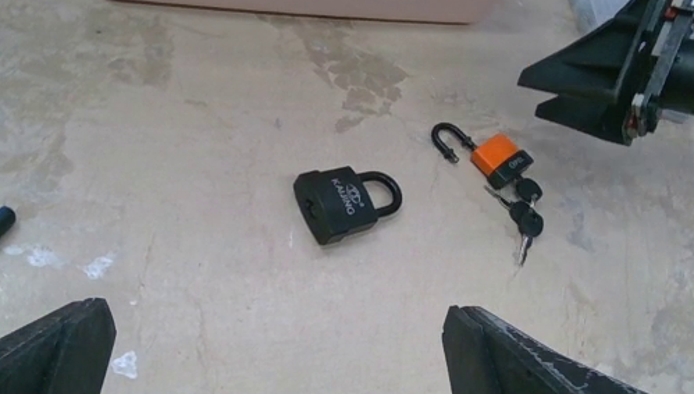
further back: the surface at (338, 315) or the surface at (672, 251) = surface at (672, 251)
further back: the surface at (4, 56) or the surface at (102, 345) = surface at (4, 56)
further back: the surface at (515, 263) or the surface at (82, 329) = surface at (515, 263)
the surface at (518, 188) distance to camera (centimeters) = 55.4
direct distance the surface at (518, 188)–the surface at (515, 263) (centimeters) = 7.2
